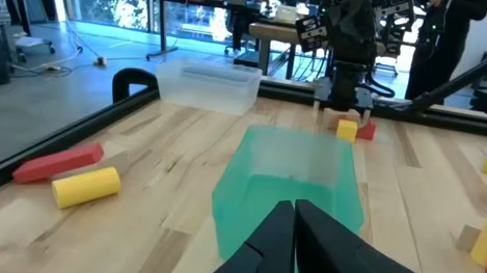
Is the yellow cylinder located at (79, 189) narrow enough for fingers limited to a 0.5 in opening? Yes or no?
no

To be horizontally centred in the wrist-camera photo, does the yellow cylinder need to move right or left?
right

